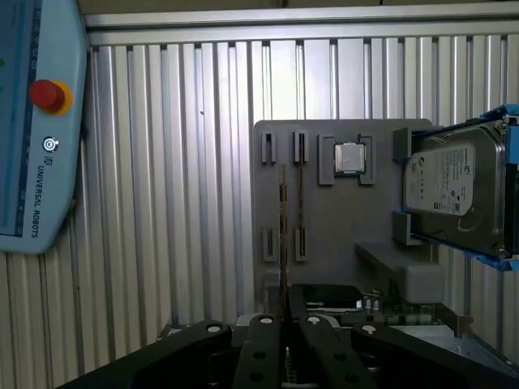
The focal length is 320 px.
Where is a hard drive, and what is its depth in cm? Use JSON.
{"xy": [460, 182], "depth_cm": 26.6}
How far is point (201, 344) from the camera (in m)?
0.097
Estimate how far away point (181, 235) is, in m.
0.381
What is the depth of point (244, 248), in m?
0.381
